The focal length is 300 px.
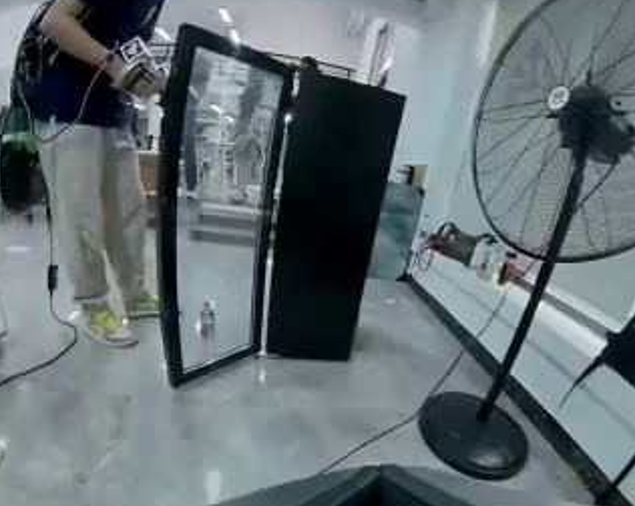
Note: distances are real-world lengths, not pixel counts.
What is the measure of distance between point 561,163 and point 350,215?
65.2 cm

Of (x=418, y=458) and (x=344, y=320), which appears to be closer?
(x=418, y=458)

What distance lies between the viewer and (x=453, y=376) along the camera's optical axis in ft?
3.87

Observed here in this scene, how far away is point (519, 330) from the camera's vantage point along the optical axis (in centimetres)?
73.5

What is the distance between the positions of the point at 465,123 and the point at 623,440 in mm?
2206

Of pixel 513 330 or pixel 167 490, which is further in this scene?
pixel 513 330

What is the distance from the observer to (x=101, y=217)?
110.8 cm

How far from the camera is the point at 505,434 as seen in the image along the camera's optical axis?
76.9 centimetres

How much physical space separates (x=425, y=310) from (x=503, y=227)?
130.8 cm

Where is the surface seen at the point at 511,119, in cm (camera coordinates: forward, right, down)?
(74.2, 51.5, -40.1)

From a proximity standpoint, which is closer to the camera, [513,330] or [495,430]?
[495,430]

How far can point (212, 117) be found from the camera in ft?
2.65

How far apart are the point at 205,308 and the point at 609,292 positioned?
1.46 m

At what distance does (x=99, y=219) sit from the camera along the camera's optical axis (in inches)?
43.45

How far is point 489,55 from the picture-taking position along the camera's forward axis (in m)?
1.93

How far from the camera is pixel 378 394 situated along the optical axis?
1011 millimetres

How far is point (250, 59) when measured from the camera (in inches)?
32.70

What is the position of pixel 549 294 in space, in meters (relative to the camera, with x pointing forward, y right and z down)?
(1.230, 1.136, 0.156)

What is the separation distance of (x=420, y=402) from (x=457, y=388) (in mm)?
230

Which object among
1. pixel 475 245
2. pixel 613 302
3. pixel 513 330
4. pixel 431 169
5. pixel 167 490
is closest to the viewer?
pixel 167 490

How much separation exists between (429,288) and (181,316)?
165.1cm

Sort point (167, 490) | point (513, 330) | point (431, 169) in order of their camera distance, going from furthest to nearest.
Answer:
point (431, 169) → point (513, 330) → point (167, 490)

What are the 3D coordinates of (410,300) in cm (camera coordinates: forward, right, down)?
(208.2, 66.2, 32.5)
